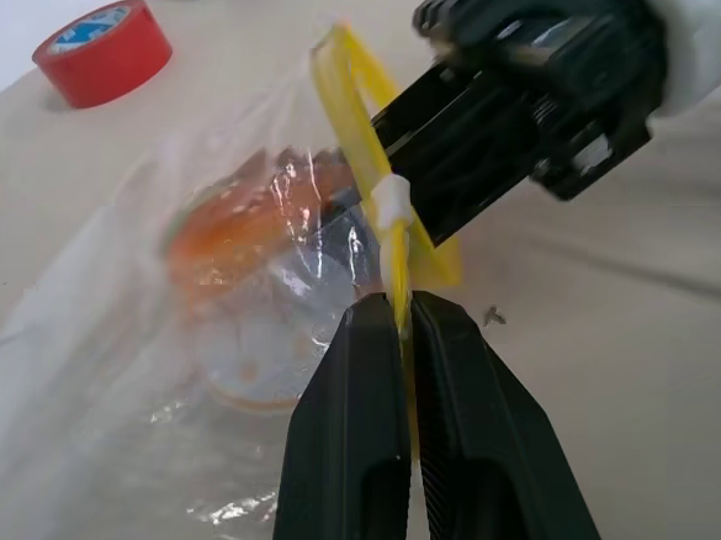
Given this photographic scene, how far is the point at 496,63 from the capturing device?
4.60 inches

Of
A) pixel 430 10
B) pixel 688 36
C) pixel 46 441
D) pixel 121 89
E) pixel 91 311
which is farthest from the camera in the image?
pixel 121 89

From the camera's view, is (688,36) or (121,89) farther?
(121,89)

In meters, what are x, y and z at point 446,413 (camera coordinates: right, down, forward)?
(0.011, 0.019, 0.063)

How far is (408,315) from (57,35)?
507 mm

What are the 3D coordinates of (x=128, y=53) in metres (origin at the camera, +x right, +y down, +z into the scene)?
(-0.196, -0.184, 0.404)

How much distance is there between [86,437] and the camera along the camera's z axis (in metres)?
0.179

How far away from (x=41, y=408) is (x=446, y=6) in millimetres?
209

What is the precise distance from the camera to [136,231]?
0.842 feet

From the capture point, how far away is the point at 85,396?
0.192m

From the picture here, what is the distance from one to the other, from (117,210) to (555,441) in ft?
0.915

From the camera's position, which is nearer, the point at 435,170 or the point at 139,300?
the point at 435,170

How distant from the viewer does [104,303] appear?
0.744 feet

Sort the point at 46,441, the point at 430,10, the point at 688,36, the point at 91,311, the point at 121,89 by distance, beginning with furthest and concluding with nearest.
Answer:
1. the point at 121,89
2. the point at 91,311
3. the point at 46,441
4. the point at 430,10
5. the point at 688,36

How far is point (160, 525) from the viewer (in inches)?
5.88

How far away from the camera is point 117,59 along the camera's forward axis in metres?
0.401

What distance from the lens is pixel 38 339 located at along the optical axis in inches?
8.84

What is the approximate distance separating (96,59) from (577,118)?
41.2 centimetres

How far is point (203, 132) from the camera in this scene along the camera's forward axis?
31.1 centimetres

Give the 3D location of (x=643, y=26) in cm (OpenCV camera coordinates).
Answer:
(6.1, -5.3, 10.5)

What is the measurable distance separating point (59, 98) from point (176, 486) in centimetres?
44.5

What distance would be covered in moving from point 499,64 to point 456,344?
0.250 ft

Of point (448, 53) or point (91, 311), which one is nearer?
point (448, 53)
